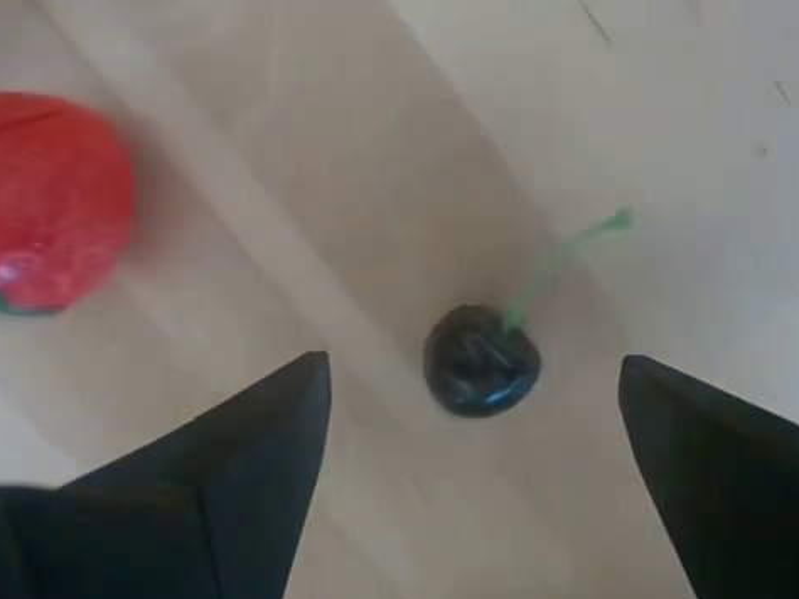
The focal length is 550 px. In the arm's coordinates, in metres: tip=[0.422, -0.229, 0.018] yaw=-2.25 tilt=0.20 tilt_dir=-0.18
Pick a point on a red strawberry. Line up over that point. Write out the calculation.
Red strawberry: at (4, 199)
Where the gripper would land: (476, 387)
Offset right in the image ≈ -0.083 m
Offset up in the image ≈ 0.038 m
Image right, in the arm's axes = (cos(yaw), sin(yaw)) = (cos(-2.25), sin(-2.25)) = (-0.628, -0.778)
Image up, in the arm's axes = (-sin(yaw), cos(yaw)) = (0.778, -0.628)
Move = offset right × image right + offset up × image up = -0.083 × (-0.628, -0.778) + 0.038 × (0.778, -0.628) = (0.082, 0.041) m
Goal = tip + move = (0.422, -0.229) + (0.082, 0.041) = (0.504, -0.188) m
Distance to move = √(0.082² + 0.041²) = 0.092 m
Lined up already (within 0.02 m)? 0.092 ≥ 0.02, so no
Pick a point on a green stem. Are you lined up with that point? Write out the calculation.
Green stem: at (546, 274)
Where the gripper would land: (476, 387)
Offset right in the image ≈ 0.014 m
Offset up in the image ≈ 0.022 m
Image right, in the arm's axes = (cos(yaw), sin(yaw)) = (cos(-2.25), sin(-2.25)) = (-0.628, -0.778)
Image up, in the arm's axes = (-sin(yaw), cos(yaw)) = (0.778, -0.628)
Move = offset right × image right + offset up × image up = 0.014 × (-0.628, -0.778) + 0.022 × (0.778, -0.628) = (0.008, -0.025) m
Goal = tip + move = (0.422, -0.229) + (0.008, -0.025) = (0.430, -0.254) m
Distance to move = √(0.008² + (-0.025)²) = 0.026 m
Lined up (within 0.02 m)? 0.026 ≥ 0.02, so no
